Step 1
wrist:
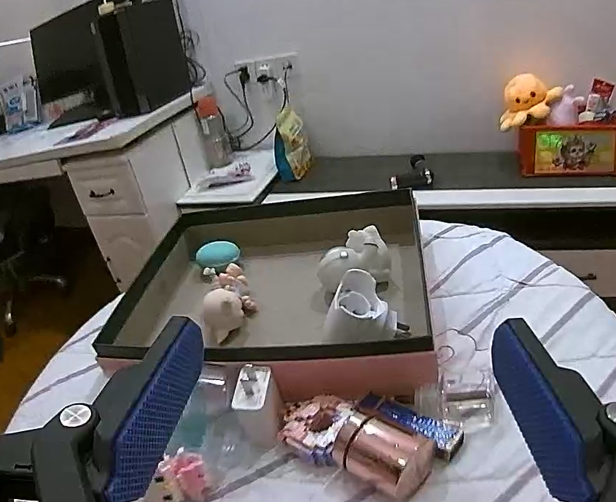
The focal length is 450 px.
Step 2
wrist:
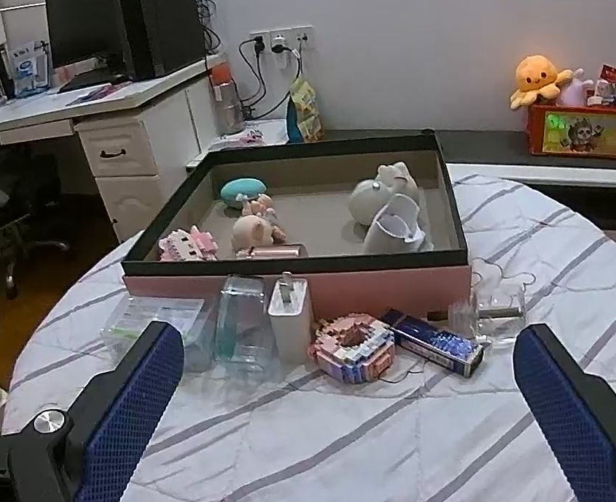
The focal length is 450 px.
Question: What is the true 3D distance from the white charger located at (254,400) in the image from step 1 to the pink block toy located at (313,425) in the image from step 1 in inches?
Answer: In the real scene, the white charger located at (254,400) in the image from step 1 and the pink block toy located at (313,425) in the image from step 1 are separated by 1.7 inches, point to point.

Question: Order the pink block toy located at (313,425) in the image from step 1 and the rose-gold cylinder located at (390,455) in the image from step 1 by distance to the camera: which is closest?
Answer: Depth-wise, of the pink block toy located at (313,425) in the image from step 1 and the rose-gold cylinder located at (390,455) in the image from step 1, the nearer is the rose-gold cylinder.

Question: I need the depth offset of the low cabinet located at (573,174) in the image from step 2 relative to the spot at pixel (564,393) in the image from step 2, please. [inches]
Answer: The low cabinet located at (573,174) in the image from step 2 is more remote from the camera than the spot at pixel (564,393) in the image from step 2 by 38.7 inches.

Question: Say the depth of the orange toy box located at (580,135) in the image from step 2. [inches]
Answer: The orange toy box located at (580,135) in the image from step 2 sits 43.3 inches from the camera.

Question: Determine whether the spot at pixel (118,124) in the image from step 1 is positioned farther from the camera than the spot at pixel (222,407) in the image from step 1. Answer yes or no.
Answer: yes

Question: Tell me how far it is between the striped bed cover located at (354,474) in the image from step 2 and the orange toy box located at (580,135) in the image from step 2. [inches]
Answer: The straight-line distance between the striped bed cover located at (354,474) in the image from step 2 and the orange toy box located at (580,135) in the image from step 2 is 48.9 inches.

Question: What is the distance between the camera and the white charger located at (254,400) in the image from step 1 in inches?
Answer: The picture puts the white charger located at (254,400) in the image from step 1 at a depth of 11.4 inches.

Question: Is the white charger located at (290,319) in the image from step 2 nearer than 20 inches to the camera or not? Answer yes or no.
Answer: yes

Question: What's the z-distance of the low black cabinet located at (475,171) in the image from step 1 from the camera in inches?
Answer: Measured from the camera, the low black cabinet located at (475,171) in the image from step 1 is 50.4 inches away.

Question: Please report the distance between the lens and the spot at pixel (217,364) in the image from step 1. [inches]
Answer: In camera coordinates, the spot at pixel (217,364) in the image from step 1 has a depth of 12.5 inches.

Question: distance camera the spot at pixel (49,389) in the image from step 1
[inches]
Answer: From the lens, the spot at pixel (49,389) in the image from step 1 is about 14.9 inches away.

